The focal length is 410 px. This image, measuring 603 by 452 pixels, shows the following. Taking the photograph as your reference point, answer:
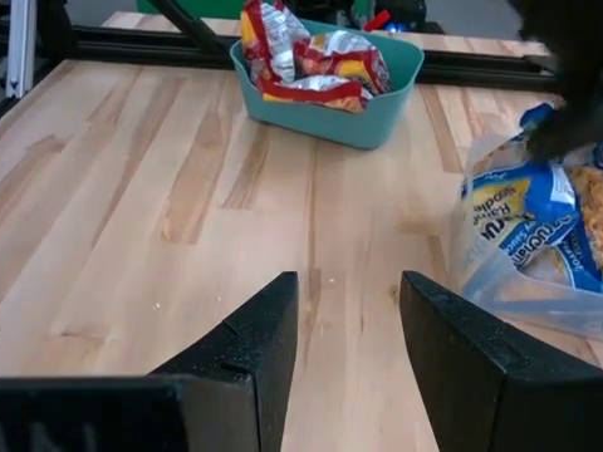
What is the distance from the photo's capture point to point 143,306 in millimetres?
317

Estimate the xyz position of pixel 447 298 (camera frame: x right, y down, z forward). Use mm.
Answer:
(32, 16, 86)

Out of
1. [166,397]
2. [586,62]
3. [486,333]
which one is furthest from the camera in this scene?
[586,62]

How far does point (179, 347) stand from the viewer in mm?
295

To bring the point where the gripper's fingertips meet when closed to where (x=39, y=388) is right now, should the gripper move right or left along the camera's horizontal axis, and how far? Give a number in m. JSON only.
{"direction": "left", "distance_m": 0.037}

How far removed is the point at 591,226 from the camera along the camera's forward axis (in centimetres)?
26.3

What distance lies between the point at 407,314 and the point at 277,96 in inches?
13.74

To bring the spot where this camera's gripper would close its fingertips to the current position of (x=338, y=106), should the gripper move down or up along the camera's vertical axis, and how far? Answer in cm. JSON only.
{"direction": "up", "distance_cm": 13.6}

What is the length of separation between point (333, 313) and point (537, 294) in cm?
14.8

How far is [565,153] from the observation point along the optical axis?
0.774 feet

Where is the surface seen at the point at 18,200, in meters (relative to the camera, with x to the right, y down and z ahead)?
(-0.266, -0.024, 0.395)

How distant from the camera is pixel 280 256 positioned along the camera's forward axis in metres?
0.355

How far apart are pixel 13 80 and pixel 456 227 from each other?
554 millimetres

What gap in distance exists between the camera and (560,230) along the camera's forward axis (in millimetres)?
255

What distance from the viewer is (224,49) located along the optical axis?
57.6cm

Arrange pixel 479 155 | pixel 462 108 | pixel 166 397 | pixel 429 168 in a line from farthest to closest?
pixel 462 108, pixel 429 168, pixel 479 155, pixel 166 397

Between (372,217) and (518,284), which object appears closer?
(518,284)

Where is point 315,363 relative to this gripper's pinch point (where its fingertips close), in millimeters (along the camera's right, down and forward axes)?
(-5, 79, 179)

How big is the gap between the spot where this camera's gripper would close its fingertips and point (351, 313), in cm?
21.5

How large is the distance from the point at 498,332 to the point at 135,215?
0.366m

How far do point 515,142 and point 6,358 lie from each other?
1.279 feet

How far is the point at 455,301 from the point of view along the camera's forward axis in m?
0.085

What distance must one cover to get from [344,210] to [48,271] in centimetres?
25.9

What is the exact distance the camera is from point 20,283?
0.329 meters

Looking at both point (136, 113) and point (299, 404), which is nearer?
point (299, 404)

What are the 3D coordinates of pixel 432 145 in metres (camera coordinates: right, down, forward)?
(0.156, -0.096, 0.476)

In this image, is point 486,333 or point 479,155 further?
point 479,155
